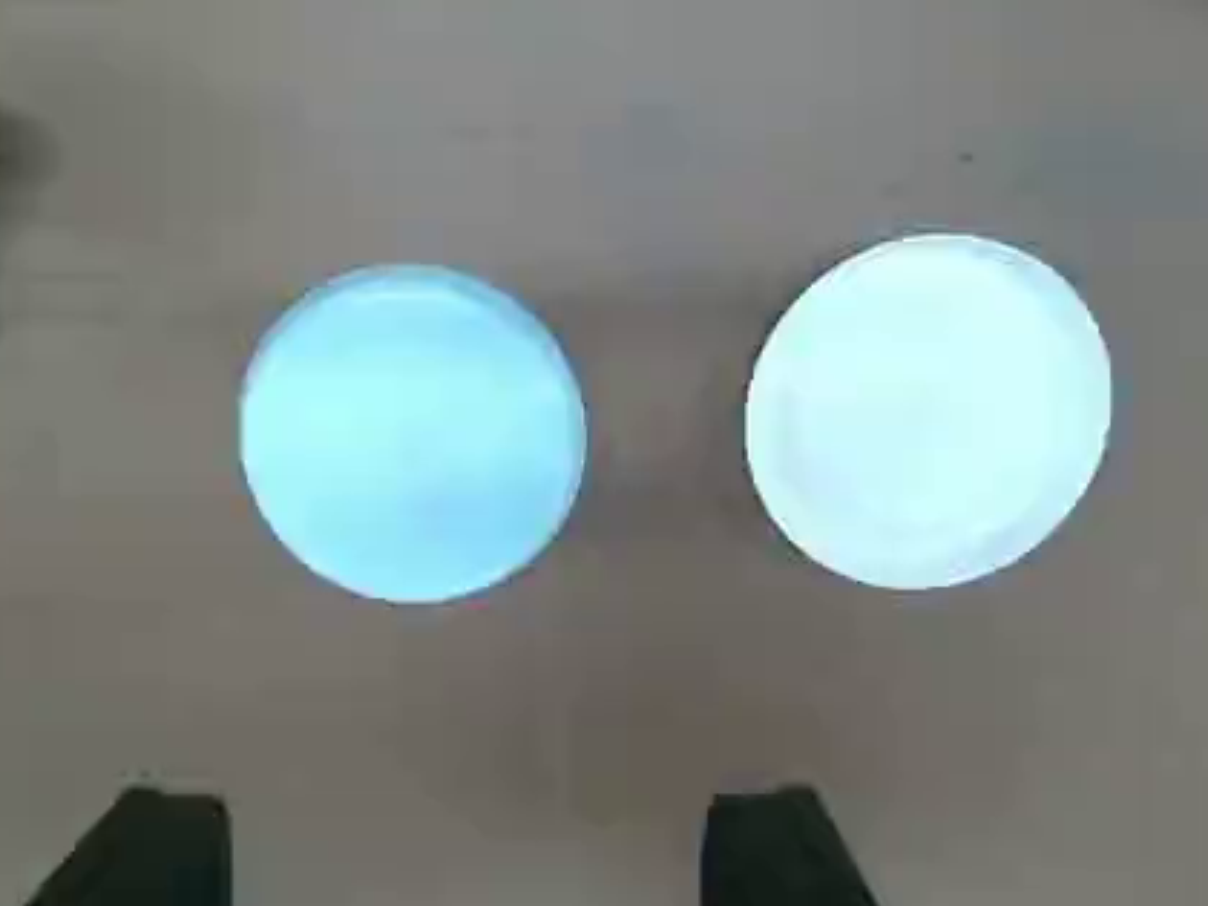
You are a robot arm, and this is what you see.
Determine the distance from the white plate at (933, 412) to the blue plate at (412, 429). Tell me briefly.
Just about 10.6 inches.
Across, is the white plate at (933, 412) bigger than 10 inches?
Nope.
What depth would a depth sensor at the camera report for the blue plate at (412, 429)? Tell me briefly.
22.0 inches or so.
